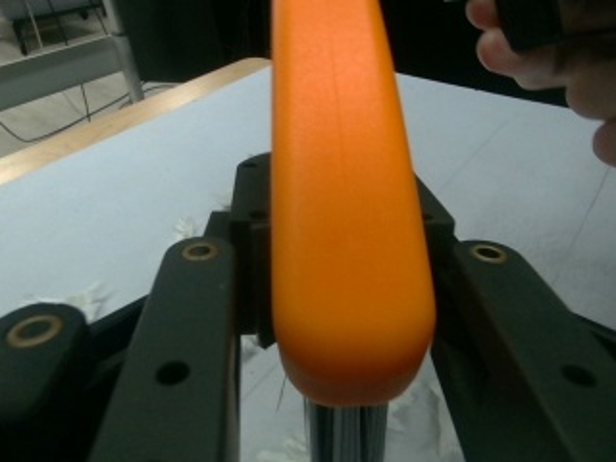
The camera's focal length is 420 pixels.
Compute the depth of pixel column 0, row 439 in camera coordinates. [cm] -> I'd estimate 5 cm.
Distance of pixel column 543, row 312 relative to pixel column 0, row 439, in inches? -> That's roughly 3 in.
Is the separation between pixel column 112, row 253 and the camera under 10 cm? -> No.
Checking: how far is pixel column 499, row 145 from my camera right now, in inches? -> Looks like 15 in.
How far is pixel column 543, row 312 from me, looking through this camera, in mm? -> 66 mm, roughly.
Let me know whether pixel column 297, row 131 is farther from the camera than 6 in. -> No.
